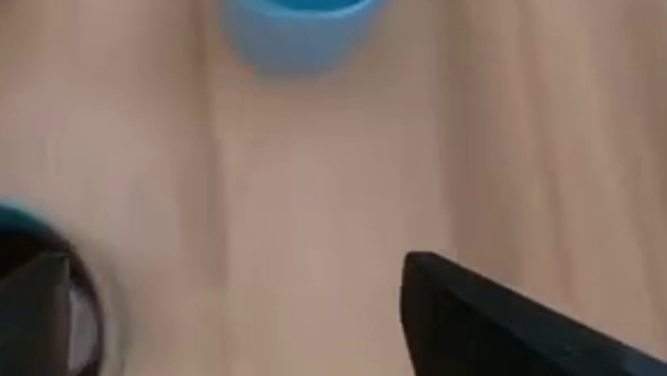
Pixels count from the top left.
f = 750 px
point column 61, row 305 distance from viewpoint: 9.0 cm.
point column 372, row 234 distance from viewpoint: 37.9 cm.
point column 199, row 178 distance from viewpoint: 37.3 cm.
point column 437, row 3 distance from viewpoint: 40.3 cm.
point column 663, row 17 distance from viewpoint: 41.6 cm.
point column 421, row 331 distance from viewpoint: 10.6 cm.
